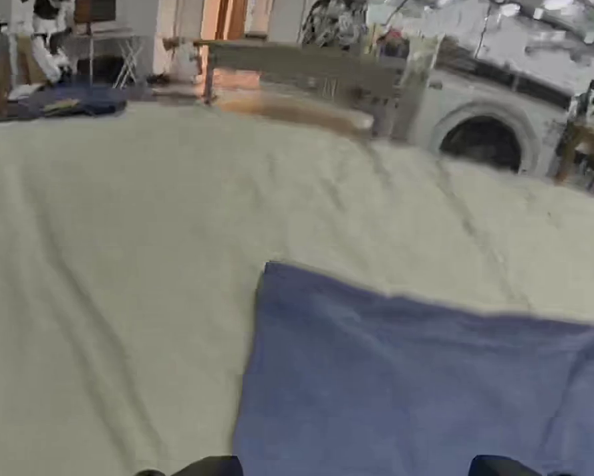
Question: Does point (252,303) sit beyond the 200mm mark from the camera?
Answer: yes

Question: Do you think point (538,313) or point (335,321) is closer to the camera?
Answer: point (335,321)

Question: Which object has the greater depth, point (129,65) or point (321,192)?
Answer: point (129,65)

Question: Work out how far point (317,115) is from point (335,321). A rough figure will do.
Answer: 1536mm

